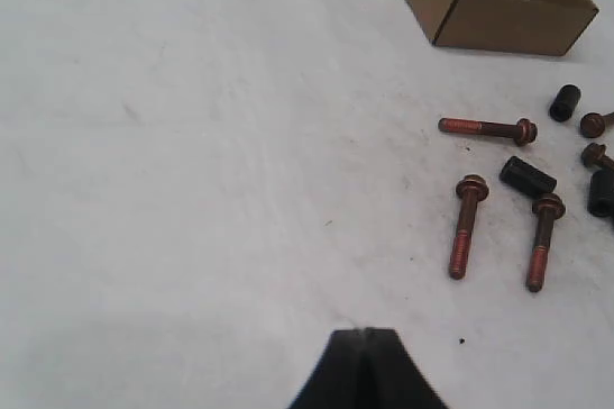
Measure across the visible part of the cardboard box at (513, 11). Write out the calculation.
Real size ≈ 15.4 cm
Edge pixels: (413, 11), (597, 11)
Apparent size = 597 - 413 = 184 px
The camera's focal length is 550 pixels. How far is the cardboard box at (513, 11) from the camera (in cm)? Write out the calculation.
Distance from the camera = focal length × real size / apparent size = 550 × 15.4 / 184 = 46.0 cm
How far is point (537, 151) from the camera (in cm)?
39.9
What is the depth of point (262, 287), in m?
0.259
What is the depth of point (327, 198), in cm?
30.5
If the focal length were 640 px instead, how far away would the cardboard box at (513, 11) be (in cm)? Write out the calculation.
Distance from the camera = focal length × real size / apparent size = 640 × 15.4 / 184 = 53.6 cm
